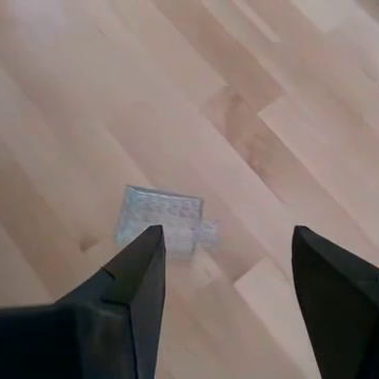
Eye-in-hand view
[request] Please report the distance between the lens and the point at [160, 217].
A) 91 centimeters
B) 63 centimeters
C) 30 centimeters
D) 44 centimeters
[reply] C) 30 centimeters
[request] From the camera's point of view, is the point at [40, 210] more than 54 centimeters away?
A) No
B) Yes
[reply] A) No
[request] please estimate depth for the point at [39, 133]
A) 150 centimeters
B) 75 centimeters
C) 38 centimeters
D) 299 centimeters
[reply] C) 38 centimeters
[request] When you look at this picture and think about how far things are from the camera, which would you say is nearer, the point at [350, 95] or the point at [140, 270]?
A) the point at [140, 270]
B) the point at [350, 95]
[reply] A) the point at [140, 270]
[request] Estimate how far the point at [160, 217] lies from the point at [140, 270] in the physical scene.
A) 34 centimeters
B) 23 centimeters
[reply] B) 23 centimeters
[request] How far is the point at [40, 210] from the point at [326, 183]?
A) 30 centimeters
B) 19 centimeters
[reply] A) 30 centimeters
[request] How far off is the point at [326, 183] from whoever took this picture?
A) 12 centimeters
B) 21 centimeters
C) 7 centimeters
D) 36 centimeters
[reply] D) 36 centimeters
